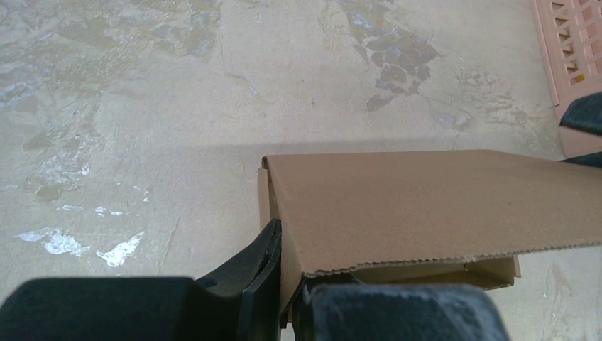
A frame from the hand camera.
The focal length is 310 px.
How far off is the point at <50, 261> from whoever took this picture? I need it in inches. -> Looks like 7.8 inches.
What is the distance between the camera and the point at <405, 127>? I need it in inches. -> Close to 11.6 inches.
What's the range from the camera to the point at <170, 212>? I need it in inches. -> That's 8.8 inches.
